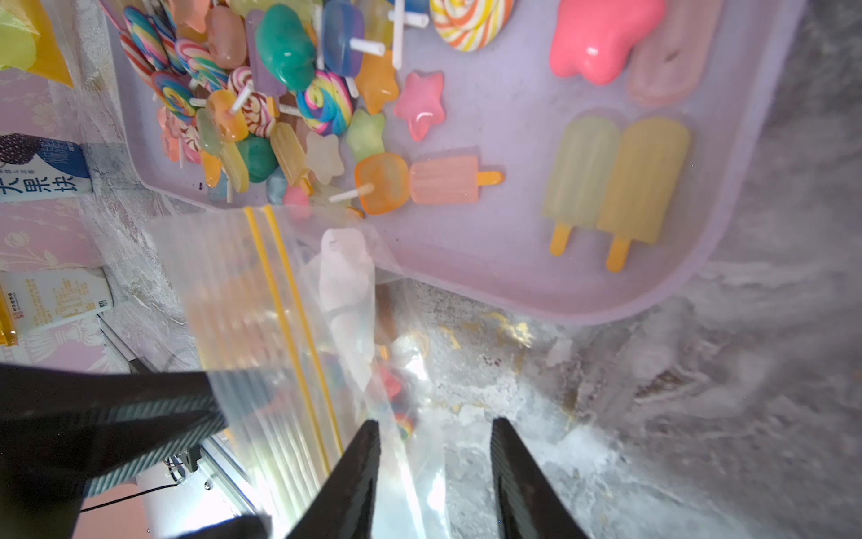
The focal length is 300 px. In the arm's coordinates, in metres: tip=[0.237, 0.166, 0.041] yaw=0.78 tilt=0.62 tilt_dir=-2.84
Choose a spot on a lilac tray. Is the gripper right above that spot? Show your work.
Lilac tray: at (474, 249)
Spot straight below the gripper: (478, 383)
Gap right in the image ≈ -0.001 m
Gap up in the image ≈ 0.052 m
Image right, in the arm's axes = (cos(yaw), sin(yaw)) = (cos(0.78), sin(0.78)) = (0.711, 0.703)
Image up, in the arm's axes = (-sin(yaw), cos(yaw)) = (-0.703, 0.711)
Move = gap right × image right + gap up × image up = -0.001 × (0.711, 0.703) + 0.052 × (-0.703, 0.711) = (-0.037, 0.036) m
Target = tip + move = (0.237, 0.166) + (-0.037, 0.036) = (0.200, 0.202) m
Distance to move = √((-0.037)² + 0.036²) = 0.052 m
Lined up (within 0.02 m)? 0.052 ≥ 0.02, so no
